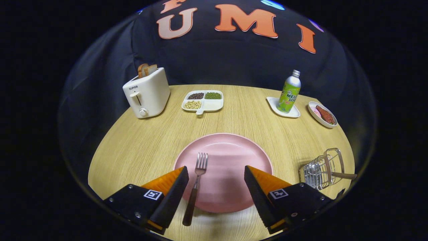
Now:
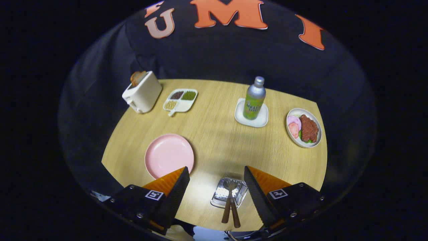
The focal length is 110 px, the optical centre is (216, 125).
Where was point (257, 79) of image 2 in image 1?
[295, 70]
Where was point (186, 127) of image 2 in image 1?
[226, 126]
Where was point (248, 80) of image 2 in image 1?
[259, 86]
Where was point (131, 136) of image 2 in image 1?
[132, 149]
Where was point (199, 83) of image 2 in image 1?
[216, 87]
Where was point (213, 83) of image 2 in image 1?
[230, 87]
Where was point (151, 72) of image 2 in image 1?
[162, 68]
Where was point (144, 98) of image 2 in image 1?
[156, 94]
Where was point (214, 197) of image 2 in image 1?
hidden
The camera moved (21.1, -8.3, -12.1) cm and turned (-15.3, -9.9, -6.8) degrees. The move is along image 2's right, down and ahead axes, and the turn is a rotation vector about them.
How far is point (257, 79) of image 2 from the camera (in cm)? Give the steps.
Match in image 1: (295, 70)
Lens distortion: too large to triangulate
Depth by eye: about 25.9 cm
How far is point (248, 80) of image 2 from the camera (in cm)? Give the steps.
Match in image 1: (259, 86)
Lens distortion: too large to triangulate
Depth by eye: about 58.4 cm
